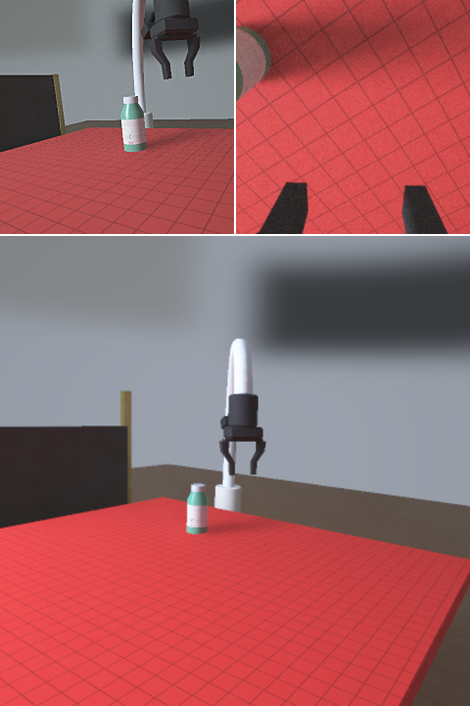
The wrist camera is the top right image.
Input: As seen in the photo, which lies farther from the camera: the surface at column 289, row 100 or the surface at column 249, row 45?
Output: The surface at column 289, row 100 is farther.
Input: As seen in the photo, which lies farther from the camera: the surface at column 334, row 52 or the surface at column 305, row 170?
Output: The surface at column 305, row 170 is farther.
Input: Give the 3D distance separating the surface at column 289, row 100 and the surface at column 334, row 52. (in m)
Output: About 0.058 m, straight-line.
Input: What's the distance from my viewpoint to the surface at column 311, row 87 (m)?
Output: Somewhere near 0.244 m.
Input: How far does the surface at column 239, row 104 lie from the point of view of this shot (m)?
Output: It's roughly 0.251 m from the lens.
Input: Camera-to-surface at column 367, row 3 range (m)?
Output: About 0.218 m from the camera.
